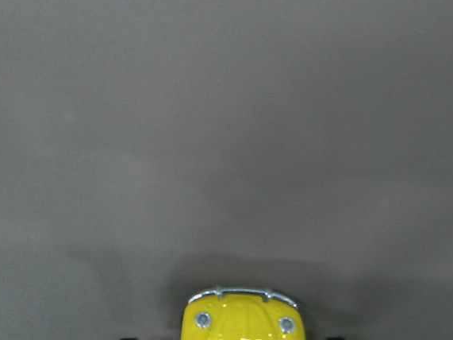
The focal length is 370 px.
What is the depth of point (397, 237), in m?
0.15
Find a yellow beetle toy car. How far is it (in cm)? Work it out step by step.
Location: (235, 312)
Opposite edges: (184, 313), (299, 313)
Size in the image = 299 - 184 = 115 px
Physical size ~ 4.4 cm
Distance = focal length * physical size / size in the image = 370 * 4.4 / 115 = 14.2 cm
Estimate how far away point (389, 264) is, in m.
0.16
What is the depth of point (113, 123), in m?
0.14
